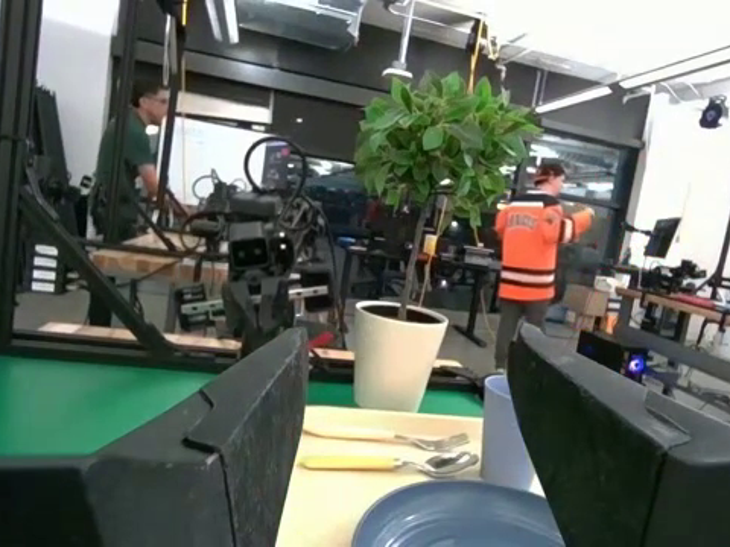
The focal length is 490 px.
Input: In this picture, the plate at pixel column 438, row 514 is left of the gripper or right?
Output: right
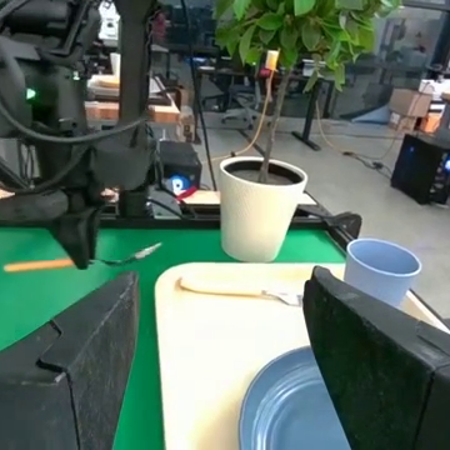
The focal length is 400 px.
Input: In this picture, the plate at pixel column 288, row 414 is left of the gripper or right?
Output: right
